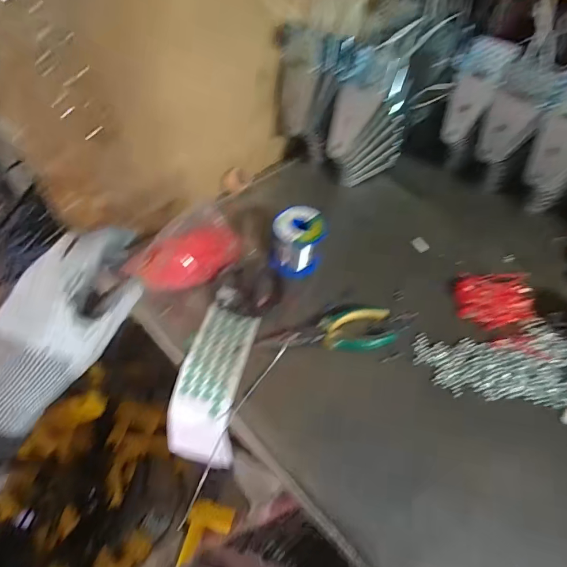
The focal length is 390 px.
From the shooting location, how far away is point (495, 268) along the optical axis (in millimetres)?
594

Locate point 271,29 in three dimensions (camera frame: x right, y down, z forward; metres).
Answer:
(-0.015, -0.321, 0.488)

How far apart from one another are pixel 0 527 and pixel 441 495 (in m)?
0.800

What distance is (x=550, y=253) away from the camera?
59.4 centimetres

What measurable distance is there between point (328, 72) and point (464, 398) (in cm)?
43.7

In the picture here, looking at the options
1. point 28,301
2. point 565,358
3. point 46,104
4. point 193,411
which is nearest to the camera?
point 28,301

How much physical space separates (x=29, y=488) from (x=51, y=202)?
2.332 feet

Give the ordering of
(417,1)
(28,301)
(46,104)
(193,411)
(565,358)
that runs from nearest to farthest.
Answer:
(28,301) < (46,104) < (193,411) < (565,358) < (417,1)

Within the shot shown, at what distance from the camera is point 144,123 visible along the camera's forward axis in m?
0.444

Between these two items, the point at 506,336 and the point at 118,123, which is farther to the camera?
the point at 506,336

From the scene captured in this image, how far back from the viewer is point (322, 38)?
0.480 meters

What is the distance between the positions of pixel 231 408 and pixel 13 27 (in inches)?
14.80

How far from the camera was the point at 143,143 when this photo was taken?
1.487 feet

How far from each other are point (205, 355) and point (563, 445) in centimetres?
40.3

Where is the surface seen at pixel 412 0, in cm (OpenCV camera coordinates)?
(18.3, -40.1, 54.7)

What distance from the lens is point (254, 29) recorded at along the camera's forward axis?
477mm

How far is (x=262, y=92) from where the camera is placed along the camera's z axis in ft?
1.756

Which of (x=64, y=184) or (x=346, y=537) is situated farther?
(x=64, y=184)

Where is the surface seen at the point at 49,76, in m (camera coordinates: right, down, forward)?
(-0.204, -0.180, 0.336)

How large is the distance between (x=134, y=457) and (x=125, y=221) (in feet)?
2.561

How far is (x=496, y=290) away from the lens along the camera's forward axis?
513 mm

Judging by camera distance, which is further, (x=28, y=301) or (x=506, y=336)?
(x=506, y=336)

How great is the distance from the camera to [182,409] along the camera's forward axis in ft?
1.362
